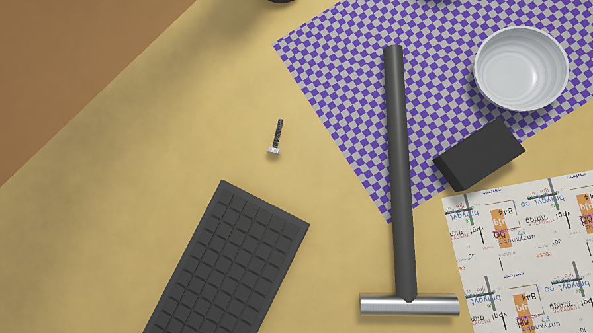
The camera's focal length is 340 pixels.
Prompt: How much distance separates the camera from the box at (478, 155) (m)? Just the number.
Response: 0.401

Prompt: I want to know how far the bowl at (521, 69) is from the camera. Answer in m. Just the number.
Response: 0.438

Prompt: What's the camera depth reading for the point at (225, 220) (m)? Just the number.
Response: 0.439

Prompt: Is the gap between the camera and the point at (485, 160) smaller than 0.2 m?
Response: no

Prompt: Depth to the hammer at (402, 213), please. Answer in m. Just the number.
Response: 0.409

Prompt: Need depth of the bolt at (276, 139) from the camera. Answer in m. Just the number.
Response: 0.450

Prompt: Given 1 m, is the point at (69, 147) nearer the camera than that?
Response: yes

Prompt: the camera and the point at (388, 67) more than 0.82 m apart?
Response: no

